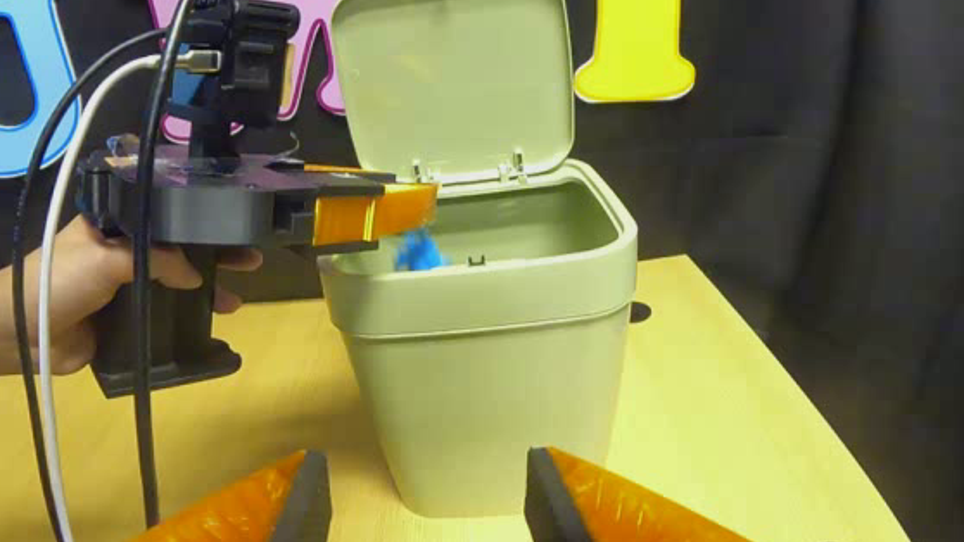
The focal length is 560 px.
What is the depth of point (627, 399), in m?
0.531
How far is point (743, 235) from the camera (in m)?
0.730
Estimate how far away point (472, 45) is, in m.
0.421
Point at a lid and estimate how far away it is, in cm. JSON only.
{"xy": [450, 40], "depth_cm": 42.0}
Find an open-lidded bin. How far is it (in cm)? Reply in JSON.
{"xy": [488, 339], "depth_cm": 32.8}
